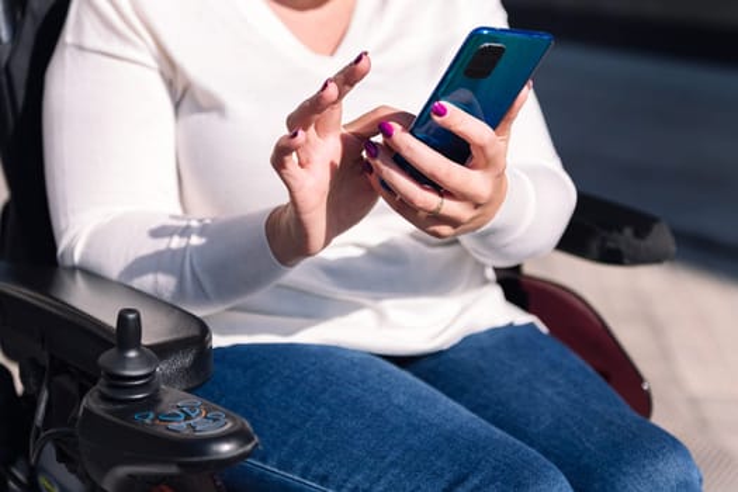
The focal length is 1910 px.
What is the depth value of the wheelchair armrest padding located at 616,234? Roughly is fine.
6 feet
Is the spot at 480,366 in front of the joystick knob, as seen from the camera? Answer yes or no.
no
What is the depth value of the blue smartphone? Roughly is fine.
5 feet
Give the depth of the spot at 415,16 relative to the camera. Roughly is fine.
6 feet
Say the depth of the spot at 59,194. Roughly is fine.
6 feet
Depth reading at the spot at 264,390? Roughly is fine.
6 feet
